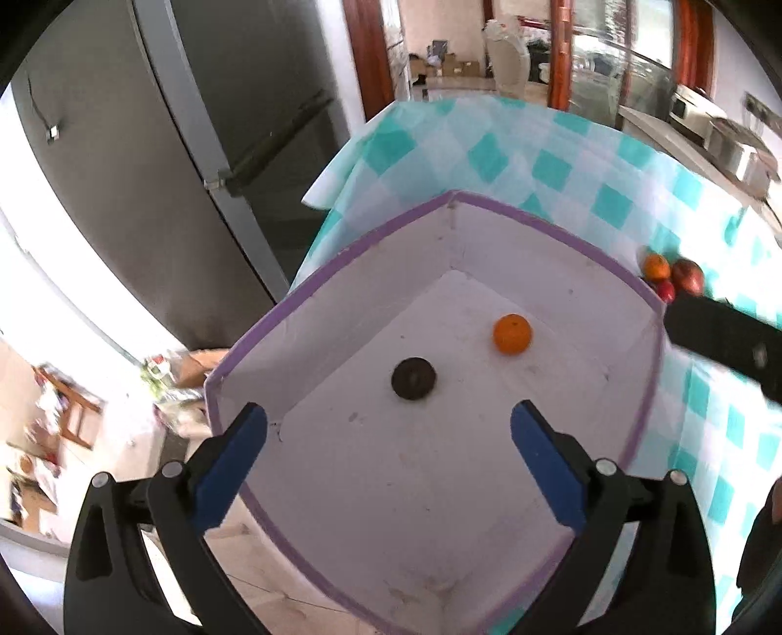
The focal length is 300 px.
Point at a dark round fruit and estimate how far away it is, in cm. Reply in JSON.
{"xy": [413, 379], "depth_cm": 27.0}
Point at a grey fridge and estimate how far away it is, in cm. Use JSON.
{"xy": [162, 186], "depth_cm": 39.4}
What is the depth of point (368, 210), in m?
0.29
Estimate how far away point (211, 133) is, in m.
0.34
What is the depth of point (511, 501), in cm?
21.4
